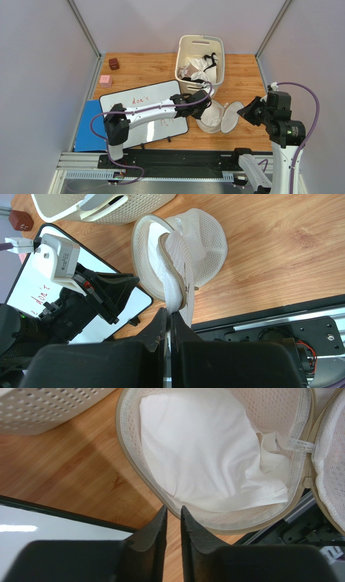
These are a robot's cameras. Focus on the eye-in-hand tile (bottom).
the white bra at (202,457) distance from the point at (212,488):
4.3 centimetres
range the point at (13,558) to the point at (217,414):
25.9 centimetres
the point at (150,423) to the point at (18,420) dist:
13.7 centimetres
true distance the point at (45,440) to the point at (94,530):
16.5 centimetres
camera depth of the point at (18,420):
17.5 centimetres
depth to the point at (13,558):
15.0 centimetres
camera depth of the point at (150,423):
22.1 centimetres
